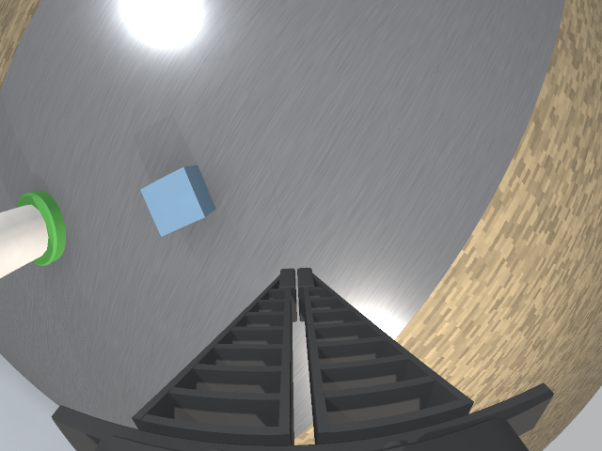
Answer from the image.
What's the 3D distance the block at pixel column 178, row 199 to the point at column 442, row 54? 28.1 cm
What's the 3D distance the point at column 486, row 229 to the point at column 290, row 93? 106.5 cm
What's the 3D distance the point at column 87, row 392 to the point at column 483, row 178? 63.5 cm
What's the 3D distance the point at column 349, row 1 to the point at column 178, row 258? 30.1 cm
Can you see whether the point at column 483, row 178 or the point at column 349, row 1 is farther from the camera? The point at column 483, row 178
